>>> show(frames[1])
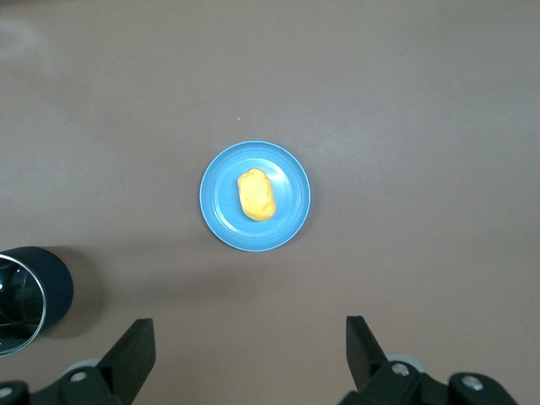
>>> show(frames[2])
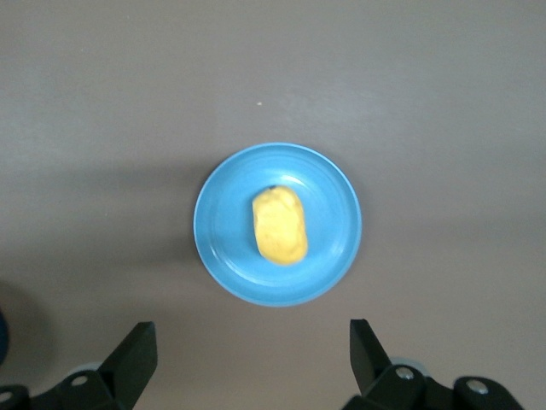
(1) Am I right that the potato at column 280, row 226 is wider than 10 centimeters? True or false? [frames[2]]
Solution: False.
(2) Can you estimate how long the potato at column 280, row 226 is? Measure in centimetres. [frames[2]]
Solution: 8.9 centimeters.
